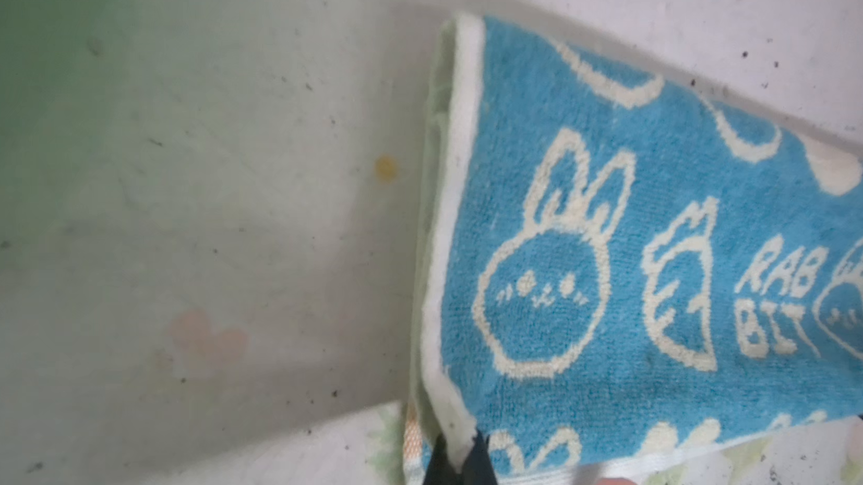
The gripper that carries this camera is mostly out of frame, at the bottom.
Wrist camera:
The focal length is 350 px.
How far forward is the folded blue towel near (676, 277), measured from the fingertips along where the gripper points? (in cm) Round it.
About 4 centimetres.
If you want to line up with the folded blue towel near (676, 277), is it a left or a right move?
Right.
